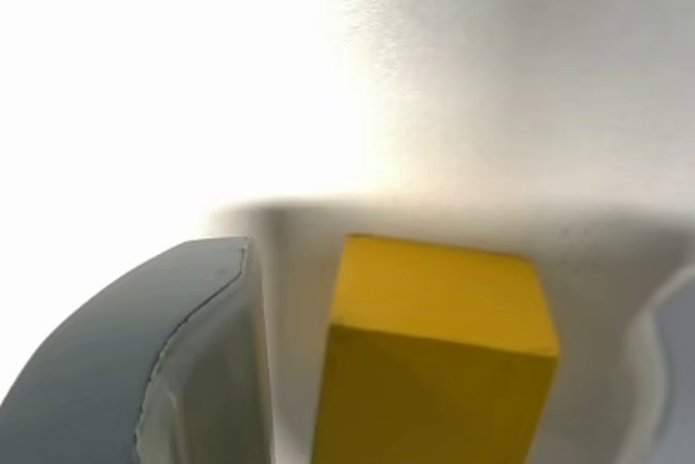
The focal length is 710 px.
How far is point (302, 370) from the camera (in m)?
0.180
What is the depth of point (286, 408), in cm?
18.7
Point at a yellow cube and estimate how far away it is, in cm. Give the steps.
Position in the image: (444, 346)
Edge pixels: (326, 362), (545, 393)
Span in the image = sqrt((545 - 326)**2 + (393 - 362)**2) = 221 px
True span ~ 3.8 cm
Depth = focal length * true span / span in the image = 710 * 3.8 / 221 = 12.2 cm
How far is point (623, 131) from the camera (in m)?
0.138
